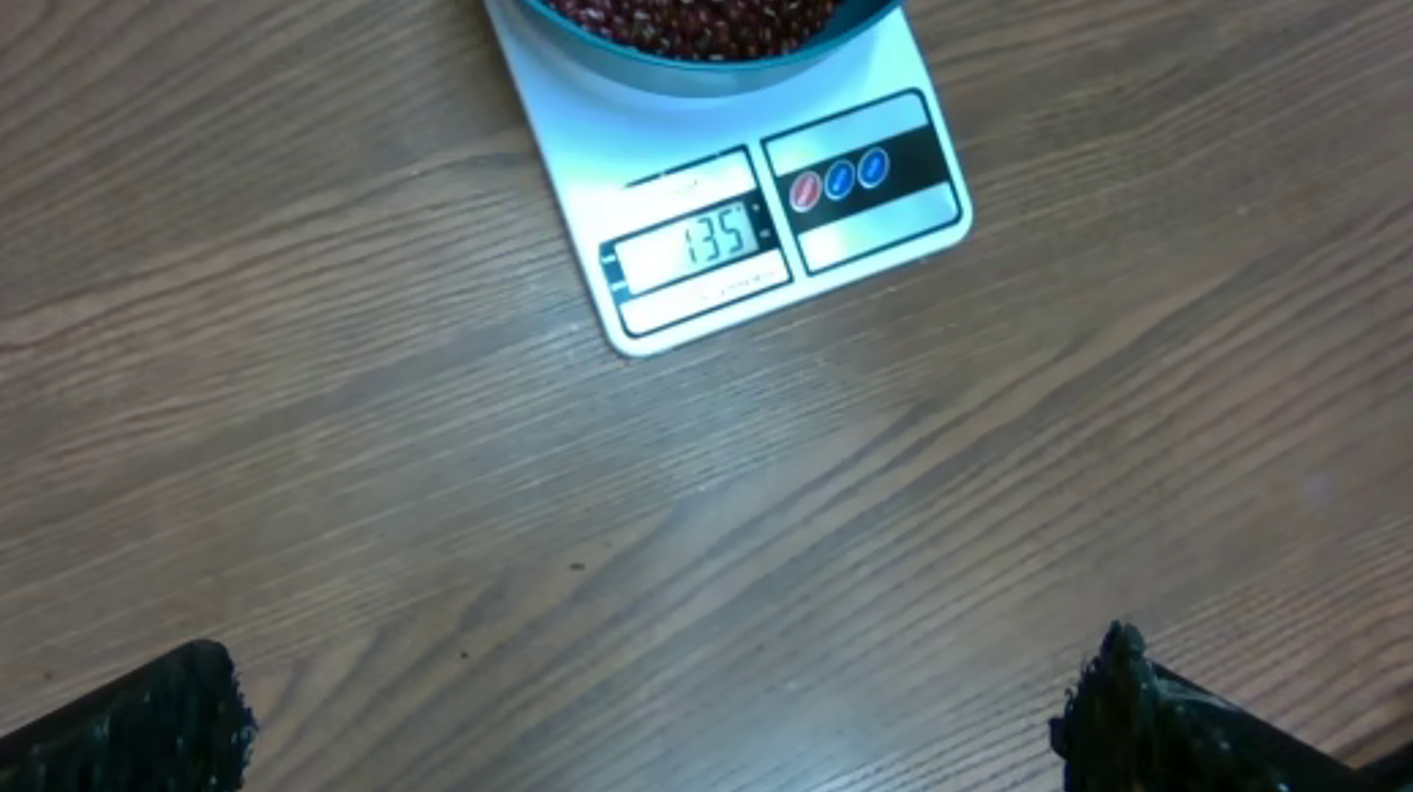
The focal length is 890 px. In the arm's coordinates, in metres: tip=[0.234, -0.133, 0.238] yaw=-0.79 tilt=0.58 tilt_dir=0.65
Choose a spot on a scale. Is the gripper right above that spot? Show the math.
Scale: at (755, 219)
Where the gripper would land: (615, 546)
Error right in the image ≈ 0.050 m
Error up in the image ≈ 0.125 m
Image right, in the arm's axes = (cos(yaw), sin(yaw)) = (cos(-0.79), sin(-0.79)) = (0.704, -0.710)
Image up, in the arm's axes = (-sin(yaw), cos(yaw)) = (0.710, 0.704)
Move = error right × image right + error up × image up = 0.050 × (0.704, -0.710) + 0.125 × (0.710, 0.704) = (0.124, 0.052) m
Target = tip + move = (0.234, -0.133) + (0.124, 0.052) = (0.358, -0.081) m
Length of the move = √(0.124² + 0.052²) = 0.134 m
Lined up (within 0.02 m)? 0.134 ≥ 0.02, so no
